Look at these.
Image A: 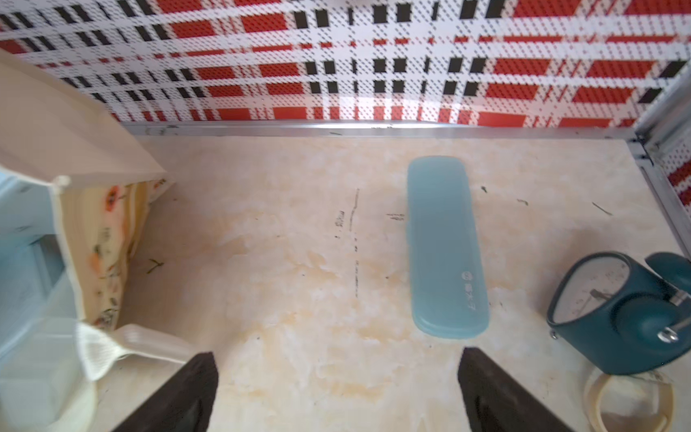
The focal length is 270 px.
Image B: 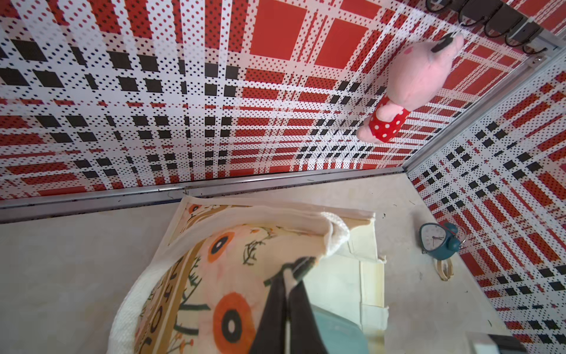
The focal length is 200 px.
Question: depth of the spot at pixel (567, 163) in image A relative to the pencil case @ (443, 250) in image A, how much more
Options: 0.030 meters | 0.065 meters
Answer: 0.065 meters

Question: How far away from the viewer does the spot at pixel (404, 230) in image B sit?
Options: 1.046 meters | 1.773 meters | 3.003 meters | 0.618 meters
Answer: 0.618 meters

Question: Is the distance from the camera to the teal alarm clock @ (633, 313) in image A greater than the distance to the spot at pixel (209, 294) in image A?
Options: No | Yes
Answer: No

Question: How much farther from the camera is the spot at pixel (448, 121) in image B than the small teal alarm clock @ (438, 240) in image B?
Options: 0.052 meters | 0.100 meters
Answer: 0.100 meters

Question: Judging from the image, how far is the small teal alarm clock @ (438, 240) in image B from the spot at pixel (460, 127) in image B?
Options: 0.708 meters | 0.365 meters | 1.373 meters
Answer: 0.365 meters

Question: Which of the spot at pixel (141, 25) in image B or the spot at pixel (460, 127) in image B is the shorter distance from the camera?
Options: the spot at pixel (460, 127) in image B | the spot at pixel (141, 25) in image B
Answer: the spot at pixel (141, 25) in image B

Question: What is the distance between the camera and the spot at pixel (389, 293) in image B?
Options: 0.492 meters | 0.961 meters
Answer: 0.492 meters

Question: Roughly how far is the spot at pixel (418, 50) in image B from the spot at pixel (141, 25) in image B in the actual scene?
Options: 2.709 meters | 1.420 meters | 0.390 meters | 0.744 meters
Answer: 0.390 meters

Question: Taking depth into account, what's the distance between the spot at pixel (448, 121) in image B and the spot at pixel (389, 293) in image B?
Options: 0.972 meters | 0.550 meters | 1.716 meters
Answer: 0.550 meters

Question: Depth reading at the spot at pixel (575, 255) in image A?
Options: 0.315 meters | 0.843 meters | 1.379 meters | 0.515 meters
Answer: 0.315 meters

